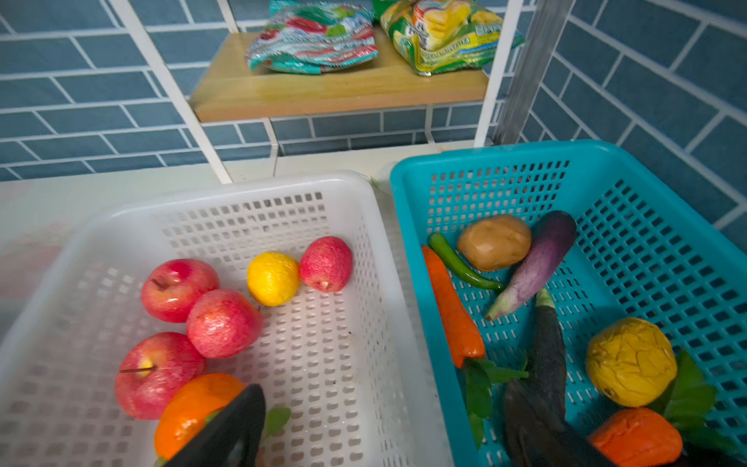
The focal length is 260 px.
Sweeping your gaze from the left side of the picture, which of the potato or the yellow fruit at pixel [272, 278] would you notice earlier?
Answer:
the yellow fruit
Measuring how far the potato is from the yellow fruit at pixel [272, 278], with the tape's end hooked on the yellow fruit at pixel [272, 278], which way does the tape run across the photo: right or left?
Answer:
right
